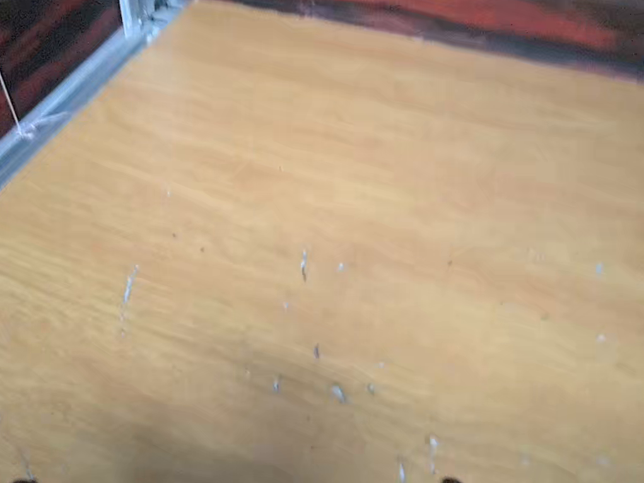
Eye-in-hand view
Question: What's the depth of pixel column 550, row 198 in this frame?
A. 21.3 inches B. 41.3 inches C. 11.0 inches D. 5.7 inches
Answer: C.

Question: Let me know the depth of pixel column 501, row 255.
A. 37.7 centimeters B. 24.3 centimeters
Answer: B.

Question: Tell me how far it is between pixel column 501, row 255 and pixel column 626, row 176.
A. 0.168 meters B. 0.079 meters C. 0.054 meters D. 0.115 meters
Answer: D.

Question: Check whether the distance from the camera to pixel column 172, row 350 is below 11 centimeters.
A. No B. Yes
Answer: A.

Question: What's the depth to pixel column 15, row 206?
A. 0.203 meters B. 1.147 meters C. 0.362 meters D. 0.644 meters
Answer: A.

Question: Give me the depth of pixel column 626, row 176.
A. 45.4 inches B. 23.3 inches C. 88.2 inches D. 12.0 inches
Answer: D.

